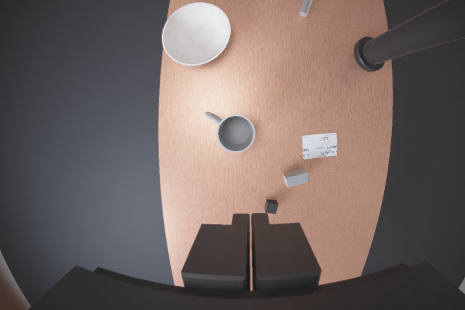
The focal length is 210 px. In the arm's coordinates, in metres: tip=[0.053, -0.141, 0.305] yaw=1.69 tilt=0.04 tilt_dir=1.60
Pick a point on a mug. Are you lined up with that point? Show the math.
Mug: pixel (233, 132)
Where the gripper would land: (243, 149)
Error right in the picture ≈ -0.018 m
Error up in the picture ≈ 0.022 m
Picture right, in the arm's axes = (cos(yaw), sin(yaw)) = (cos(1.69), sin(1.69)) = (-0.119, 0.993)
Picture up, in the arm's axes = (-sin(yaw), cos(yaw)) = (-0.993, -0.119)
Move = error right × picture right + error up × picture up = -0.018 × (-0.119, 0.993) + 0.022 × (-0.993, -0.119) = (-0.020, -0.020) m
Goal = tip + move = (0.053, -0.141) + (-0.020, -0.020) = (0.033, -0.161) m
Distance to move = √((-0.020)² + (-0.020)²) = 0.028 m
Lined up (within 0.02 m)? 0.028 ≥ 0.02, so no
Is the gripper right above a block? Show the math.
Block: pixel (295, 177)
Where the gripper would land: (243, 149)
Error right in the picture ≈ 0.111 m
Error up in the picture ≈ -0.073 m
Picture right, in the arm's axes = (cos(yaw), sin(yaw)) = (cos(1.69), sin(1.69)) = (-0.119, 0.993)
Picture up, in the arm's axes = (-sin(yaw), cos(yaw)) = (-0.993, -0.119)
Move = error right × picture right + error up × picture up = 0.111 × (-0.119, 0.993) + (-0.073) × (-0.993, -0.119) = (0.059, 0.119) m
Goal = tip + move = (0.053, -0.141) + (0.059, 0.119) = (0.112, -0.022) m
Distance to move = √(0.059² + 0.119²) = 0.133 m
Lined up (within 0.02 m)? 0.133 ≥ 0.02, so no
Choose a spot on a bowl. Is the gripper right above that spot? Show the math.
Bowl: pixel (195, 34)
Where the gripper would land: (243, 149)
Error right in the picture ≈ -0.103 m
Error up in the picture ≈ 0.246 m
Picture right, in the arm's axes = (cos(yaw), sin(yaw)) = (cos(1.69), sin(1.69)) = (-0.119, 0.993)
Picture up, in the arm's axes = (-sin(yaw), cos(yaw)) = (-0.993, -0.119)
Move = error right × picture right + error up × picture up = -0.103 × (-0.119, 0.993) + 0.246 × (-0.993, -0.119) = (-0.232, -0.132) m
Goal = tip + move = (0.053, -0.141) + (-0.232, -0.132) = (-0.179, -0.273) m
Distance to move = √((-0.232)² + (-0.132)²) = 0.267 m
Lined up (within 0.02 m)? 0.267 ≥ 0.02, so no
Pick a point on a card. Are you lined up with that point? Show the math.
Card: pixel (319, 145)
Where the gripper would land: (243, 149)
Error right in the picture ≈ 0.176 m
Error up in the picture ≈ -0.011 m
Picture right, in the arm's axes = (cos(yaw), sin(yaw)) = (cos(1.69), sin(1.69)) = (-0.119, 0.993)
Picture up, in the arm's axes = (-sin(yaw), cos(yaw)) = (-0.993, -0.119)
Move = error right × picture right + error up × picture up = 0.176 × (-0.119, 0.993) + (-0.011) × (-0.993, -0.119) = (-0.010, 0.176) m
Goal = tip + move = (0.053, -0.141) + (-0.010, 0.176) = (0.043, 0.035) m
Distance to move = √((-0.010)² + 0.176²) = 0.176 m
Lined up (within 0.02 m)? 0.176 ≥ 0.02, so no
